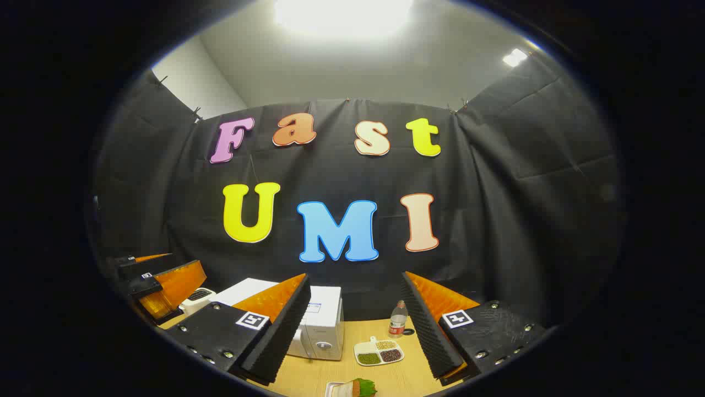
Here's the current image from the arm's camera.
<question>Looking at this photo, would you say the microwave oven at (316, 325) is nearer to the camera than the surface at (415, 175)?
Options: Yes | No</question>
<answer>Yes</answer>
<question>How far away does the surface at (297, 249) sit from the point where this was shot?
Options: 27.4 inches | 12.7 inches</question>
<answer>27.4 inches</answer>
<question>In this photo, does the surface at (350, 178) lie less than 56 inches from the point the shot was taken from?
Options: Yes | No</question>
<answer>Yes</answer>
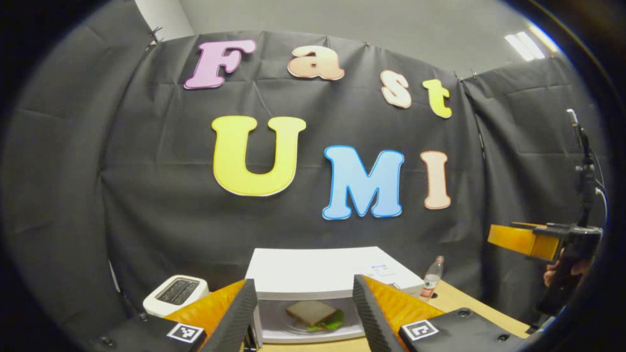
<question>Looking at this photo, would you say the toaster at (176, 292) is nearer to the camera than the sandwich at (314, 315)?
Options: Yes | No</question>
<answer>Yes</answer>
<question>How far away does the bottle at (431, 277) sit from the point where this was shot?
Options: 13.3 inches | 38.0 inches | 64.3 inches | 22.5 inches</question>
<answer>22.5 inches</answer>
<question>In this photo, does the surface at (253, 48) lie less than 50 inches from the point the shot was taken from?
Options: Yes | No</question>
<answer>Yes</answer>
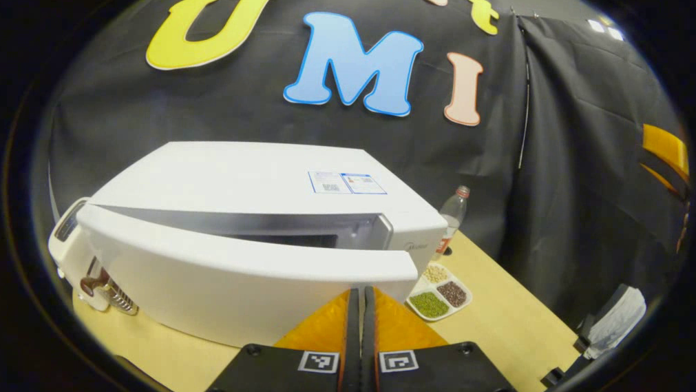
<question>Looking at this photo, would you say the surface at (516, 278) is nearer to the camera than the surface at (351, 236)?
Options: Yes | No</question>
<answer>No</answer>
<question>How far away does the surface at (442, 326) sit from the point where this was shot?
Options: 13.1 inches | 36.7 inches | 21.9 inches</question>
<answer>13.1 inches</answer>
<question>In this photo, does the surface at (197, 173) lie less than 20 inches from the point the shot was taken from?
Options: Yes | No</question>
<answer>Yes</answer>
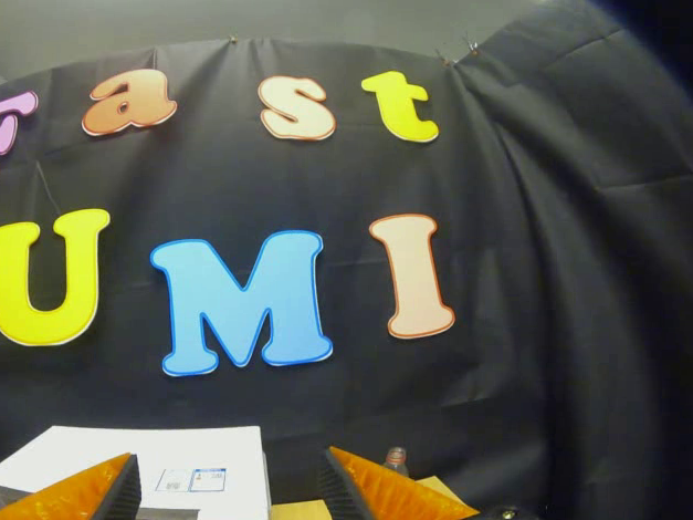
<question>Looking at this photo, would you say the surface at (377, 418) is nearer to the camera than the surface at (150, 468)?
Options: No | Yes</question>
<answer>No</answer>
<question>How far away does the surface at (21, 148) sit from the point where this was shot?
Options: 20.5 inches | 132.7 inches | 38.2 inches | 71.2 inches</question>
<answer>20.5 inches</answer>
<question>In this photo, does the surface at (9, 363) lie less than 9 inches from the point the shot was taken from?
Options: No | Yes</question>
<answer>No</answer>
